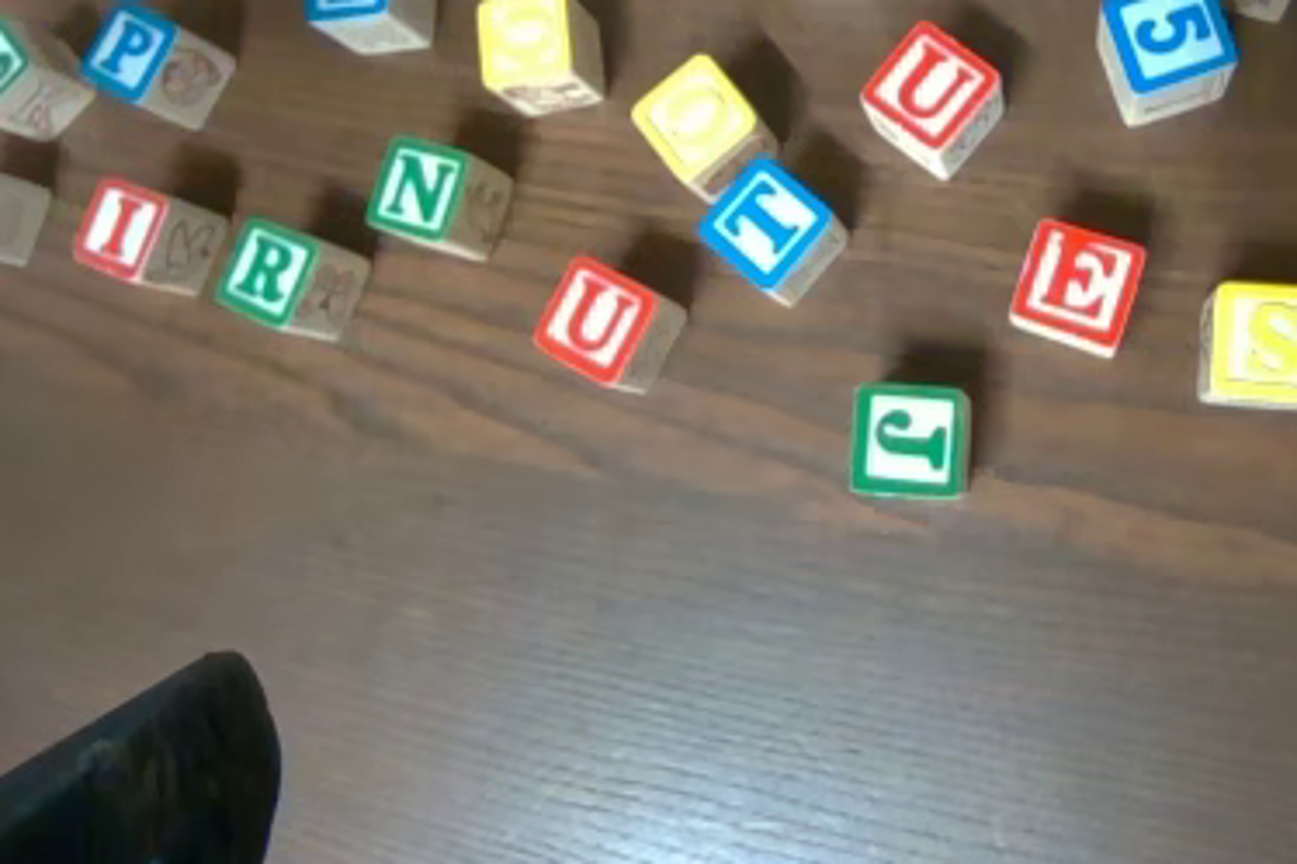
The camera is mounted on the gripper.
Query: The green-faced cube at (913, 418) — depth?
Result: roughly 0.309 meters
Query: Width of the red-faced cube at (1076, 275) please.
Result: roughly 0.030 meters
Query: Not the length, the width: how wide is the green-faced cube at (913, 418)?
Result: roughly 0.031 meters
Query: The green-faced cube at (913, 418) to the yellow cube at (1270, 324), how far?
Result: roughly 0.097 meters
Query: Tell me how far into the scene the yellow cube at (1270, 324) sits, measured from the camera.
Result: roughly 0.293 meters
